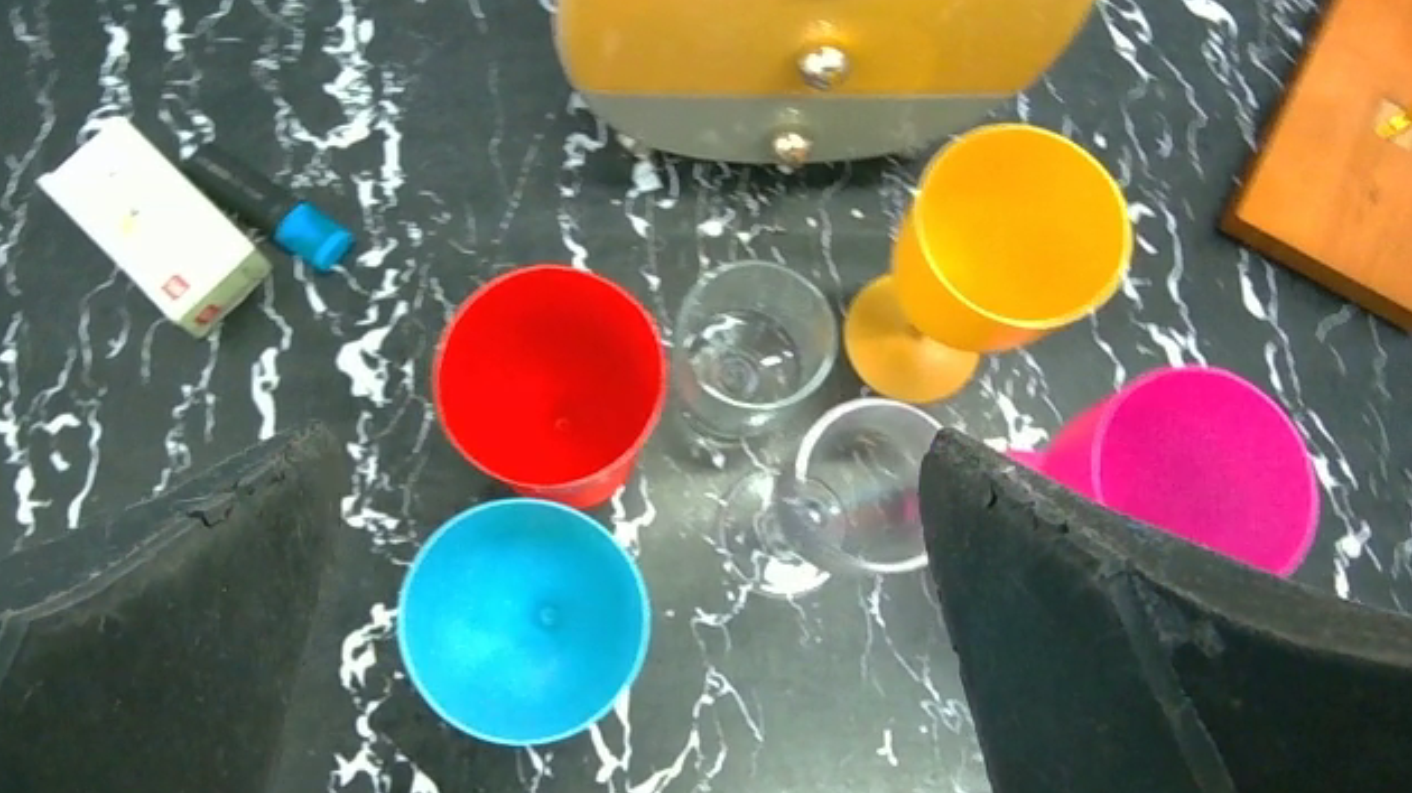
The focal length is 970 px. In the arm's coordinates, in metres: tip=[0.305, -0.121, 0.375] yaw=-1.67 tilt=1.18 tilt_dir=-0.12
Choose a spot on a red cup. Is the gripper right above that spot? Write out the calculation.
Red cup: at (552, 357)
Going straight down, the gripper lands at: (617, 551)
Offset right in the picture: about -0.028 m
Offset up in the picture: about 0.087 m
Picture right, in the arm's axes = (cos(yaw), sin(yaw)) = (cos(-1.67), sin(-1.67)) = (-0.099, -0.995)
Picture up, in the arm's axes = (-sin(yaw), cos(yaw)) = (0.995, -0.099)
Move = offset right * picture right + offset up * picture up = -0.028 * (-0.099, -0.995) + 0.087 * (0.995, -0.099) = (0.089, 0.019) m
New position = tip + move = (0.305, -0.121) + (0.089, 0.019) = (0.394, -0.102) m
Distance to move = sqrt(0.089^2 + 0.019^2) = 0.091 m
Lined up (within 0.02 m)? 0.091 >= 0.02, so no
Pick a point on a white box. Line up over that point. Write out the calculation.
White box: at (169, 238)
Going straight down, the gripper lands at: (617, 551)
Offset right in the picture: about -0.233 m
Offset up in the picture: about 0.169 m
Picture right, in the arm's axes = (cos(yaw), sin(yaw)) = (cos(-1.67), sin(-1.67)) = (-0.099, -0.995)
Picture up, in the arm's axes = (-sin(yaw), cos(yaw)) = (0.995, -0.099)
Move = offset right * picture right + offset up * picture up = -0.233 * (-0.099, -0.995) + 0.169 * (0.995, -0.099) = (0.191, 0.215) m
New position = tip + move = (0.305, -0.121) + (0.191, 0.215) = (0.496, 0.094) m
Distance to move = sqrt(0.191^2 + 0.215^2) = 0.288 m
Lined up before moving (within 0.02 m)? 0.288 >= 0.02, so no
